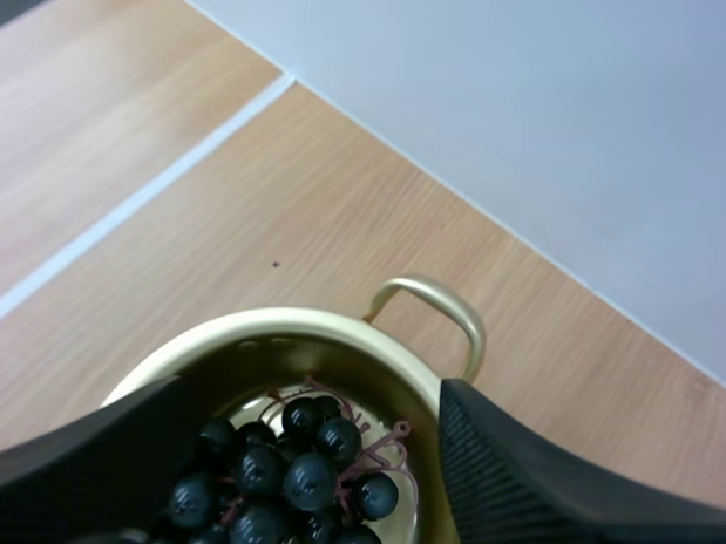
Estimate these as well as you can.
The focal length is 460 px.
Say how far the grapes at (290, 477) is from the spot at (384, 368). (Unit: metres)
about 0.055 m
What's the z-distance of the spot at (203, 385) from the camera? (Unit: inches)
about 8.1 in
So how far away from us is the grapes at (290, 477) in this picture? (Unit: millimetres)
about 165 mm
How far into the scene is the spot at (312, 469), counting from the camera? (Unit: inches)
about 6.5 in
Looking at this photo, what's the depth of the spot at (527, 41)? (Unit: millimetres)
about 189 mm
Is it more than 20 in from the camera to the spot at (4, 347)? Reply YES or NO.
NO
